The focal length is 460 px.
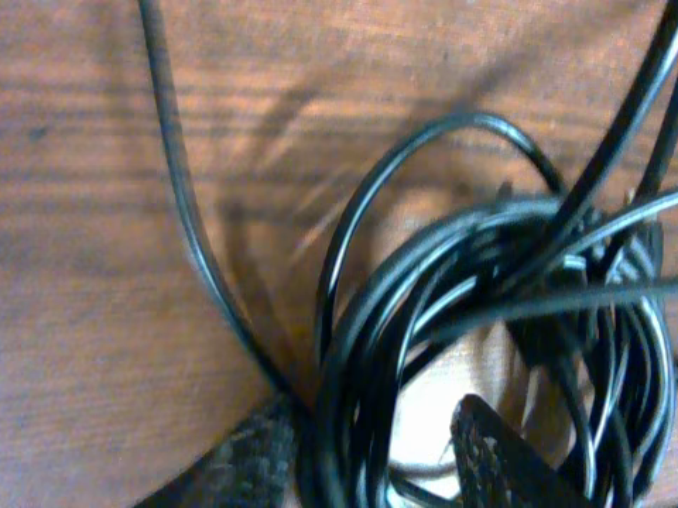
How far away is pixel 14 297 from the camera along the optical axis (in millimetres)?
92

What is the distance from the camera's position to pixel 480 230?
11.1 cm

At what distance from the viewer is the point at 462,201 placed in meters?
0.12

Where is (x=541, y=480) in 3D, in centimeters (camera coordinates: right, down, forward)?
(2.7, 3.1, 5.9)

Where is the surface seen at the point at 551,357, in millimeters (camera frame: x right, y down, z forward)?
(57, 28, 117)

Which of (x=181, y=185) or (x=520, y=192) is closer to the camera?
(x=181, y=185)

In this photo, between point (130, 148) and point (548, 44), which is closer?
point (130, 148)

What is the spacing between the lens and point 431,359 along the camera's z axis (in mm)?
110

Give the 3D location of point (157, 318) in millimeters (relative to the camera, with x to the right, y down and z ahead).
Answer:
(-37, 13, 98)

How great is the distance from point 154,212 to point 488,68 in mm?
93

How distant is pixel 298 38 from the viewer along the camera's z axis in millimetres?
109

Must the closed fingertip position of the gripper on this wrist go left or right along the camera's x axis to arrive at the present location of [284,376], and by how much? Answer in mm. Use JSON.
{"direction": "left", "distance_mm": 20}

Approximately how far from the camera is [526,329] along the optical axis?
0.12 m

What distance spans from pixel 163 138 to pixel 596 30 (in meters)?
0.13

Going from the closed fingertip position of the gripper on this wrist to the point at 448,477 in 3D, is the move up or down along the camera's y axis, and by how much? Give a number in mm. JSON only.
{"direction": "down", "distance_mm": 23}

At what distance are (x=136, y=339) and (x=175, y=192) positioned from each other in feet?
0.10

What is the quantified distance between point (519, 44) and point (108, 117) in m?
0.11

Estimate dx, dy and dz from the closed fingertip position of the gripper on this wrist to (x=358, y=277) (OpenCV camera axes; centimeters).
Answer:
(-0.4, -2.8, 1.5)

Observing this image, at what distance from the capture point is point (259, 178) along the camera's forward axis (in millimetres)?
105

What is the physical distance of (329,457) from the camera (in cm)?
9.9

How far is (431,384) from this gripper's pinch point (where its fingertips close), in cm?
2.4

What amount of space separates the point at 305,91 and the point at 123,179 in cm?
4.4

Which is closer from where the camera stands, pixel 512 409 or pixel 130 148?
pixel 130 148

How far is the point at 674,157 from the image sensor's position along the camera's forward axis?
0.14m

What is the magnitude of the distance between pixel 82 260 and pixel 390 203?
6.7 centimetres
